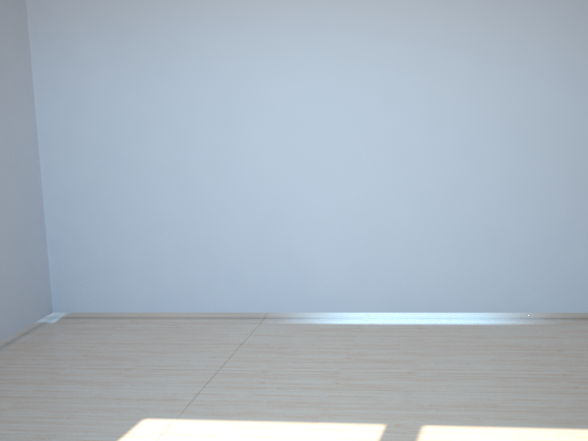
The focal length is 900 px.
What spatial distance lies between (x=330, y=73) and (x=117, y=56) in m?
1.51

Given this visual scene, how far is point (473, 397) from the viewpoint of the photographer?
459cm

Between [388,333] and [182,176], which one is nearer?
[388,333]

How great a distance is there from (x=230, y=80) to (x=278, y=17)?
1.78ft

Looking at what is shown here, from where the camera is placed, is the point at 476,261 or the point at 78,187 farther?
the point at 78,187

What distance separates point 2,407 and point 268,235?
2.17 meters

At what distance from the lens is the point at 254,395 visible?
15.7ft

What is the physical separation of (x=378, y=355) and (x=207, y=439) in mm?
1471

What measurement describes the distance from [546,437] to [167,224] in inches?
128

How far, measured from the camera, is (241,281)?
250 inches

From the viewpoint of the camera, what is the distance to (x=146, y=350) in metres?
5.74

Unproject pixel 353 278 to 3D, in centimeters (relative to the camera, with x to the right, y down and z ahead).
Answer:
(41, 40, 618)

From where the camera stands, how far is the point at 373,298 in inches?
243

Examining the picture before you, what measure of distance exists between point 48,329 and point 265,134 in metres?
2.05

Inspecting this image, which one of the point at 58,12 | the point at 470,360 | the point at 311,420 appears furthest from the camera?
the point at 58,12

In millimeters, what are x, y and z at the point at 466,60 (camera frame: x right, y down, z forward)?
(1121, -1038, 5802)

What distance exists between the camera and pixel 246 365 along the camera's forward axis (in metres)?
5.32

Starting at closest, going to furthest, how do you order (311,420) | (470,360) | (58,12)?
(311,420), (470,360), (58,12)

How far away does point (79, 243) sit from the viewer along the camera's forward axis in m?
6.56

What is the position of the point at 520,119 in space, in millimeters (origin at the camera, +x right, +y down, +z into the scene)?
(1467, -655, 5793)

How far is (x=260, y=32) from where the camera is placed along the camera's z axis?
19.8ft

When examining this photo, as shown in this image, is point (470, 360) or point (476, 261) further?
point (476, 261)

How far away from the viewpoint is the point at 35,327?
642 centimetres
